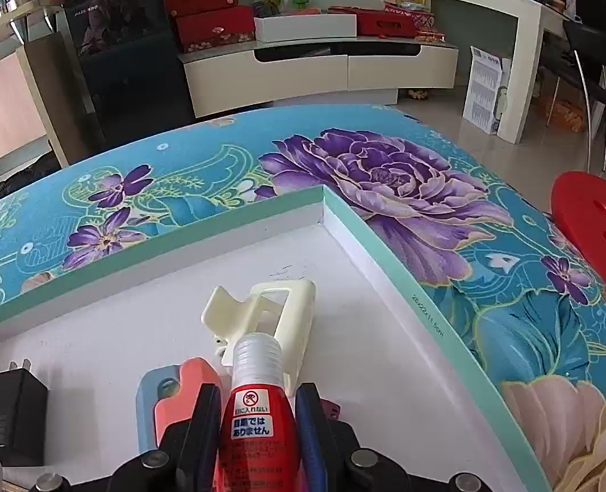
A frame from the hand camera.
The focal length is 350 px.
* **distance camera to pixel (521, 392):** 14.7 cm
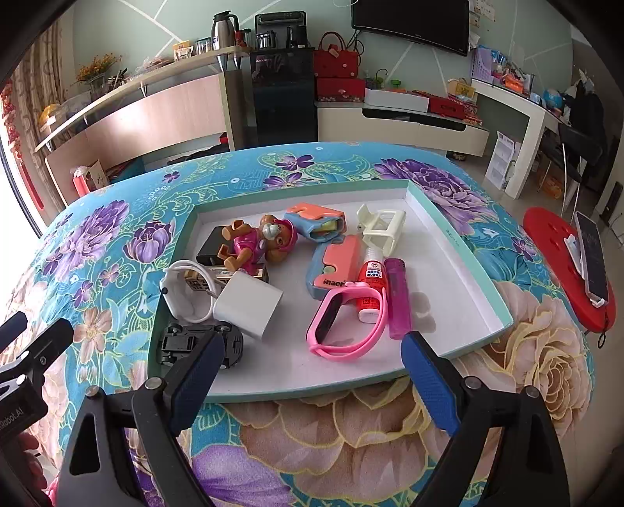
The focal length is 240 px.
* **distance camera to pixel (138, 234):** 28.9 cm
